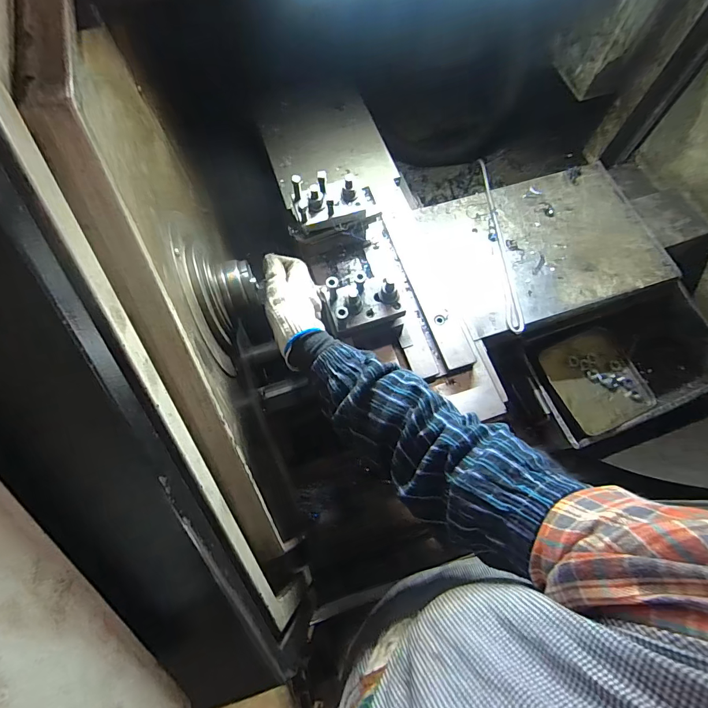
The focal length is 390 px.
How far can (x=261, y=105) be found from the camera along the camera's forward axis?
0.77 meters

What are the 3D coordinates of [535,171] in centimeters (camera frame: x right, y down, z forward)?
(50.9, -51.4, 110.5)

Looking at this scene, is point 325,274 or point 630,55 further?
point 630,55

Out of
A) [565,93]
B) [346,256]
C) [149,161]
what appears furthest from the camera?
[565,93]

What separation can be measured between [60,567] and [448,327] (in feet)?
1.65

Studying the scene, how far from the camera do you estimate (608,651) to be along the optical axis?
187mm

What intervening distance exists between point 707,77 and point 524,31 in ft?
1.21

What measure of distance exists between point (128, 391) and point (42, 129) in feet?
0.51

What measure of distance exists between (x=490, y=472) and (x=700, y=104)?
98.2cm

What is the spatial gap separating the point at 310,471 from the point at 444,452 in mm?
534

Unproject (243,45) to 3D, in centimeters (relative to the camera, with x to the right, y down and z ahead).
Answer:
(-19.9, -55.6, 70.9)

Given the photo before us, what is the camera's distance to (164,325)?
0.917 feet

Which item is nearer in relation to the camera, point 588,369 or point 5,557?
point 5,557

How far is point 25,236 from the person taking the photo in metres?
0.17

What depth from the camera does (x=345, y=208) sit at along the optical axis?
562 mm

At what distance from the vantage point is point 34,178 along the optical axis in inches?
7.23

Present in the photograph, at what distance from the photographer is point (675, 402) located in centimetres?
74.4

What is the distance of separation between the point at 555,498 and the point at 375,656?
0.23 meters

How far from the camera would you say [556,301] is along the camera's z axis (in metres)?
0.70

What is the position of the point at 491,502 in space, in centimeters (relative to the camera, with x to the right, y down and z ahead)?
(10.1, 10.9, 28.9)

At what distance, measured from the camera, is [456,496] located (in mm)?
313

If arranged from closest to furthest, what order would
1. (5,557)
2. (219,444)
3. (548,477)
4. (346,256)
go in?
(5,557) < (548,477) < (219,444) < (346,256)

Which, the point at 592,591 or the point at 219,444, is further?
the point at 219,444
